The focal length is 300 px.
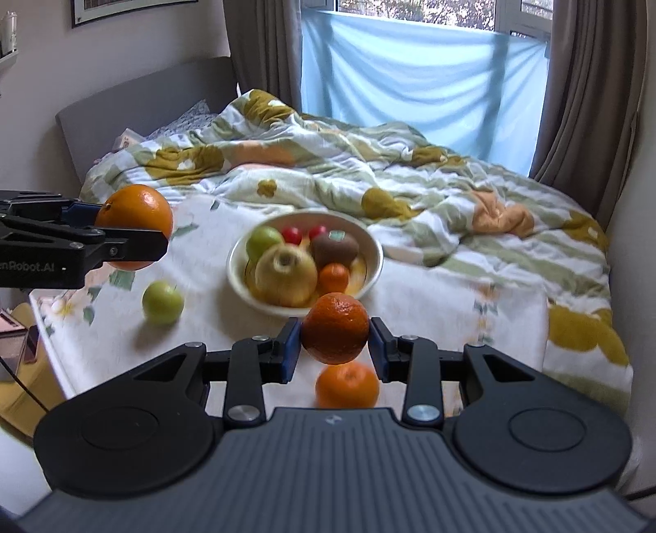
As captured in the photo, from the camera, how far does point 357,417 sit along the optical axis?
5.7cm

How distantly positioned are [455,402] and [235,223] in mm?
408

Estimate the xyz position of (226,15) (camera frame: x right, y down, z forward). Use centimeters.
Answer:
(-59.9, -134.7, 127.7)

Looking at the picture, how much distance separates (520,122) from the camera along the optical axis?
1.122 m

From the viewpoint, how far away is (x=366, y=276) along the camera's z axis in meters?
0.374

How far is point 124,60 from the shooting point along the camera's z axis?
97.5 cm

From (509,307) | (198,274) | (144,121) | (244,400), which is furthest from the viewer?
(144,121)

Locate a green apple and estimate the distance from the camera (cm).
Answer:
[162, 302], 30.4 cm

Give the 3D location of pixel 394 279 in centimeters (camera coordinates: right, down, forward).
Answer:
(8.0, 3.5, 38.6)

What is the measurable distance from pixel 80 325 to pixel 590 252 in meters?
1.152

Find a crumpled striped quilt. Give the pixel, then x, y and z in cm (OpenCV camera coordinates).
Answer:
(369, 172), at (11.5, -24.3, 91.4)

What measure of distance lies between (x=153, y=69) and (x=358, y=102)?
109.5cm

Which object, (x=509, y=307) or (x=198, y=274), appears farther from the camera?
(x=198, y=274)

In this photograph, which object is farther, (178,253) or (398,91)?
(398,91)

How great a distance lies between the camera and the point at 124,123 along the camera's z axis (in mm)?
1047

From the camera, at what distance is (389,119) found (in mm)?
1460

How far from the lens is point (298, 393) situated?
0.884 feet

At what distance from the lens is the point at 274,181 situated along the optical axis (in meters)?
0.881

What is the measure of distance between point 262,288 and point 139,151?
99.4cm

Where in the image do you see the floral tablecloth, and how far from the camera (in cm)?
(451, 311), 34.2 cm

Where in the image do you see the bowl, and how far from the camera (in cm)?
(369, 250), 39.6 cm

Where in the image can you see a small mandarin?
(335, 328)
